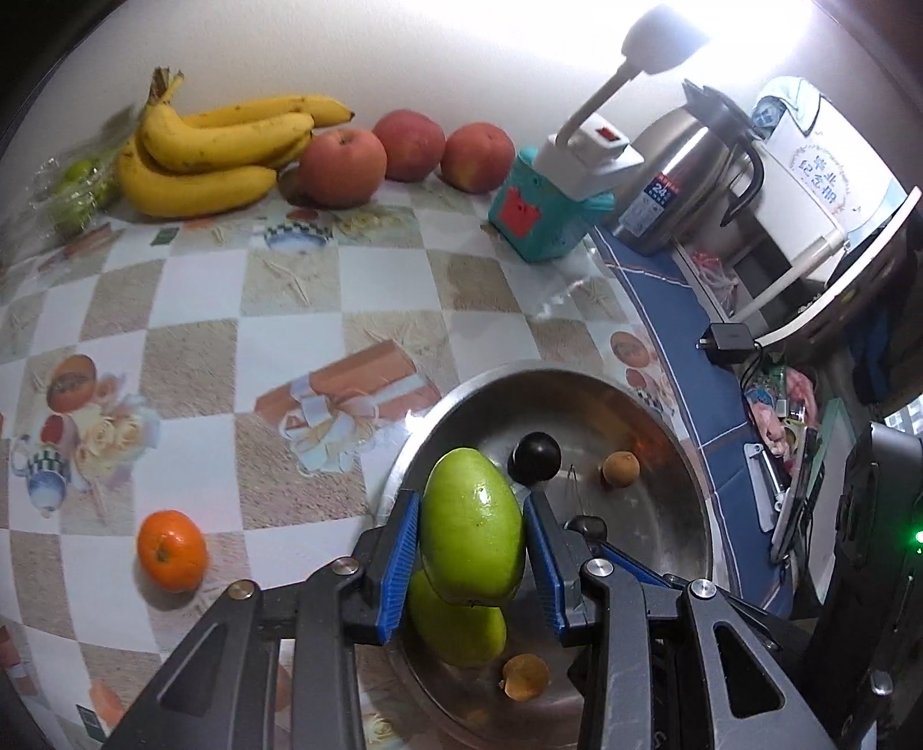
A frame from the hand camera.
[INFO] the bowl at (687, 520) to the checked cloth at (191, 347) dist: 14 inches
[INFO] more remote of the bowl at (687, 520) and the green fruit at (472, 528): the bowl
[INFO] viewer distance to the checked cloth at (191, 347): 6 inches
